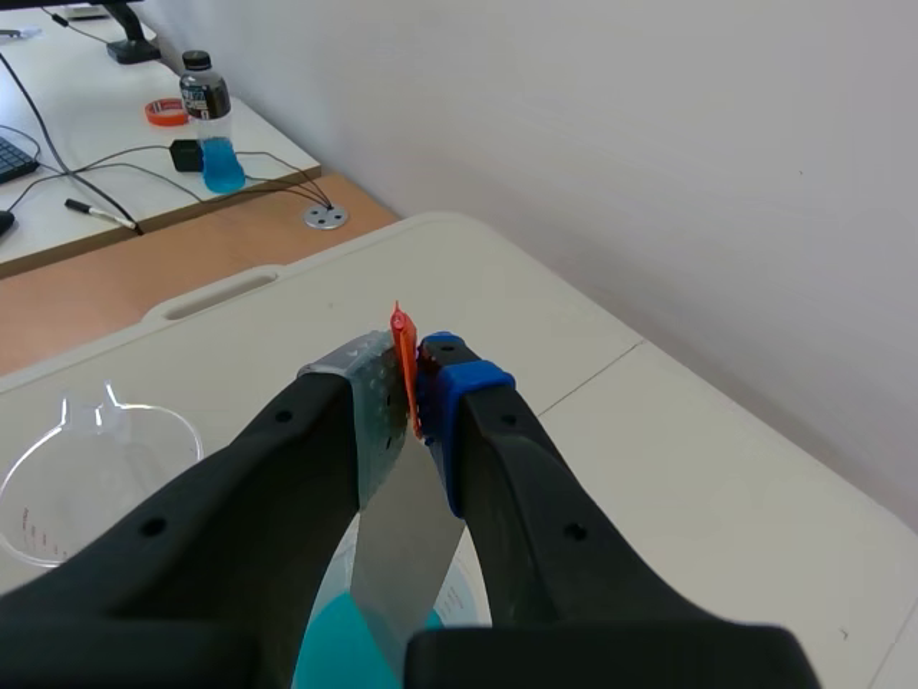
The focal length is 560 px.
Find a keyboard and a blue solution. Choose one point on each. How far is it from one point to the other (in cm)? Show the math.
Keyboard: at (17, 164), depth ~ 93.7 cm
Blue solution: at (224, 178), depth ~ 95.9 cm
Gap across the image ~ 34.4 cm
Depth gap = 95.9 - 93.7 = 2.2 cm
Total distance = sqrt(gap across the image**2 + depth gap**2) = sqrt(34.4**2 + 2.2**2) = 34.5 cm
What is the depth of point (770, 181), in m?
0.491
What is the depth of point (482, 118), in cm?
72.1
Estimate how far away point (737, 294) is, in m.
0.561
